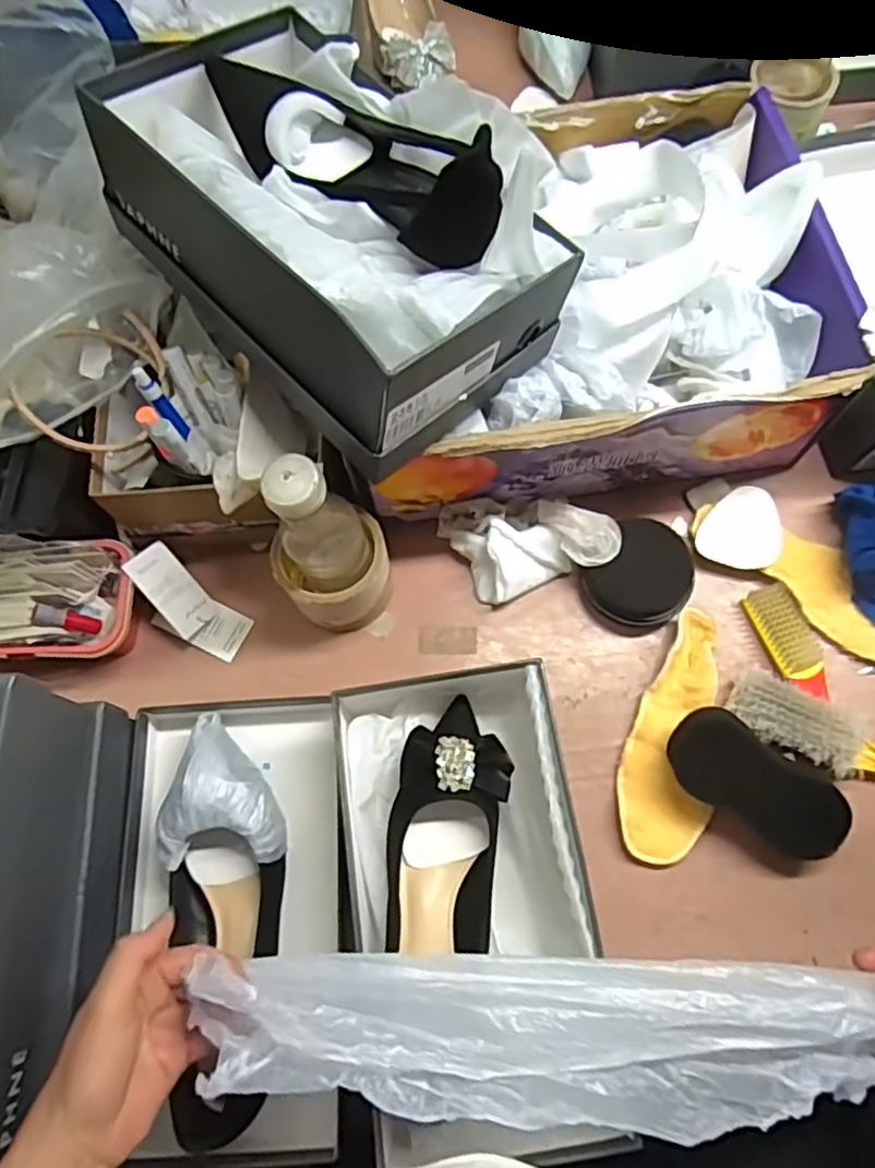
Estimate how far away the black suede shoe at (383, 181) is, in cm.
48.1
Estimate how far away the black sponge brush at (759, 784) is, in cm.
54.0
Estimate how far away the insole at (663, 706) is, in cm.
56.6
